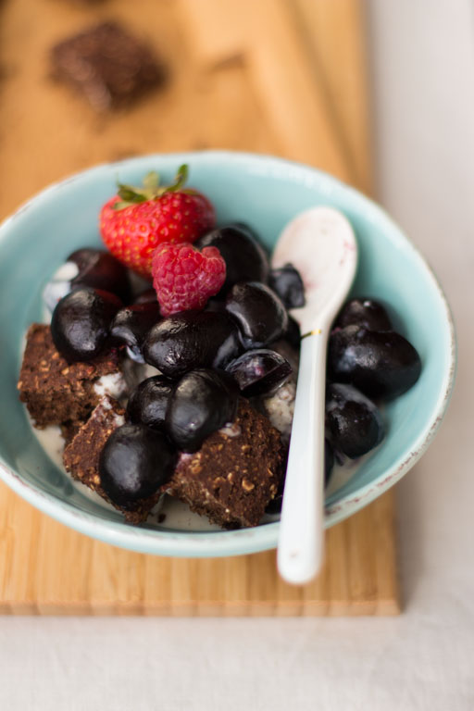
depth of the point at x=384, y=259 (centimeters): 35.6
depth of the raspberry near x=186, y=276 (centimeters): 31.1
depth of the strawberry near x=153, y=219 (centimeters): 33.3
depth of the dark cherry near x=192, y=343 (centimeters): 30.2
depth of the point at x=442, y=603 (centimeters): 35.0
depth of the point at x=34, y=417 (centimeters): 33.7
